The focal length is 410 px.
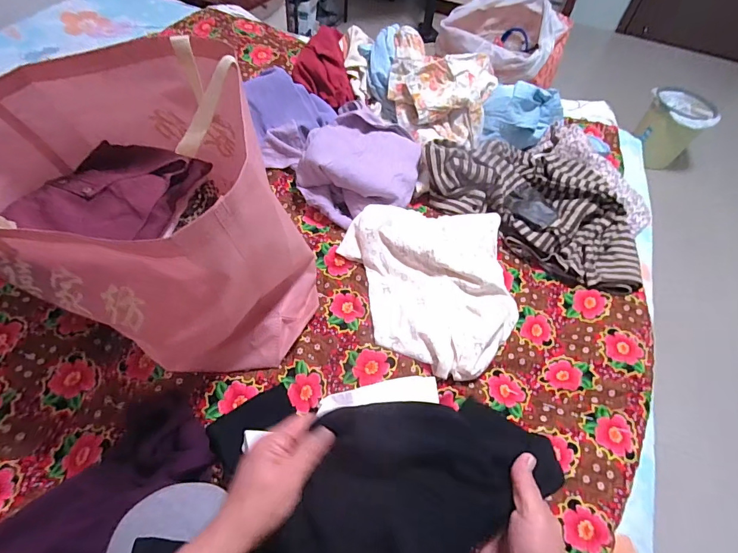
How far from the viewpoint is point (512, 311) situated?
70.3 centimetres

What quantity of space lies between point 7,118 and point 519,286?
819 mm

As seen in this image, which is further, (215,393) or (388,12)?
(388,12)

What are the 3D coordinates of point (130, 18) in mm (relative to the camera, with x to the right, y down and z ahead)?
(-681, -735, 1157)

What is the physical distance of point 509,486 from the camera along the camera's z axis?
0.363 m

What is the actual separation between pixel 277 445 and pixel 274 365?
0.270m

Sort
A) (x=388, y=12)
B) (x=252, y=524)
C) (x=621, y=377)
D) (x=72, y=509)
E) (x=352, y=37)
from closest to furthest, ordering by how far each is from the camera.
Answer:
(x=252, y=524), (x=72, y=509), (x=621, y=377), (x=352, y=37), (x=388, y=12)

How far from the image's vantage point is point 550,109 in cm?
89.4

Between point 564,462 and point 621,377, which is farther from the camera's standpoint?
point 621,377

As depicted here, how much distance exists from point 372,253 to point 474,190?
10.12 inches

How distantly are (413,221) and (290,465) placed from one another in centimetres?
47.9

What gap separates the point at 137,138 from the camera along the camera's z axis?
0.660 metres

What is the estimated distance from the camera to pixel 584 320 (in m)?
0.717

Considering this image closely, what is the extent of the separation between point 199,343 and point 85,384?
203mm

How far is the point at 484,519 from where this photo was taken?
1.147ft

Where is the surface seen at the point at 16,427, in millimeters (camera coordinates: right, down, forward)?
(-472, 203, 543)

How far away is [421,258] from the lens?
69.7cm

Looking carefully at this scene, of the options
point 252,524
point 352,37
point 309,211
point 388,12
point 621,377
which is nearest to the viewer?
point 252,524

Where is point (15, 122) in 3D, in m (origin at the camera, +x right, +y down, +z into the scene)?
(-0.465, -0.202, 0.534)

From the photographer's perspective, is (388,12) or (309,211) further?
(388,12)

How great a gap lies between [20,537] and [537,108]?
1087 mm

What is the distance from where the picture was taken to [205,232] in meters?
0.376

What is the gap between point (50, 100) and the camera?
0.546 metres
